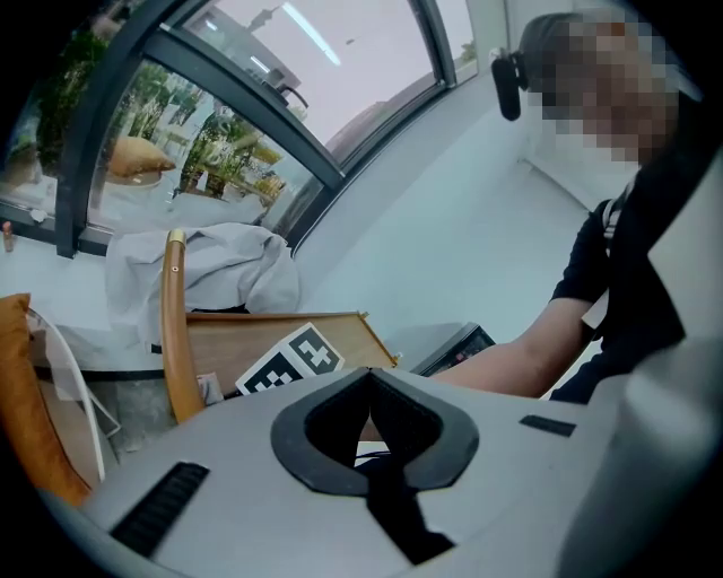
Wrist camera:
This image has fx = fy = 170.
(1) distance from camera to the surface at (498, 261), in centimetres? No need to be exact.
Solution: The z-distance from the camera to the surface at (498, 261) is 120 cm.
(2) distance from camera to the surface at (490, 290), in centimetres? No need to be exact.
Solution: The z-distance from the camera to the surface at (490, 290) is 122 cm.
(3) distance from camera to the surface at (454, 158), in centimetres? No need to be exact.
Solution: The z-distance from the camera to the surface at (454, 158) is 59 cm.
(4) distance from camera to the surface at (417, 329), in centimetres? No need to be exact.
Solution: The z-distance from the camera to the surface at (417, 329) is 144 cm.
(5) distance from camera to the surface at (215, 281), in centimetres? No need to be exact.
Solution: The z-distance from the camera to the surface at (215, 281) is 43 cm.
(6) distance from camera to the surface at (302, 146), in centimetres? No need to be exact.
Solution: The z-distance from the camera to the surface at (302, 146) is 48 cm.
